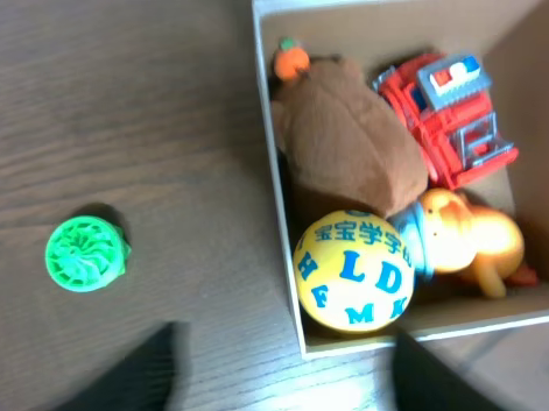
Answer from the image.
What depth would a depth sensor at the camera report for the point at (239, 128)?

0.296 metres

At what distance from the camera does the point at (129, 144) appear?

0.292 metres

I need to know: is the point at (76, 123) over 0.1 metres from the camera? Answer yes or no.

yes

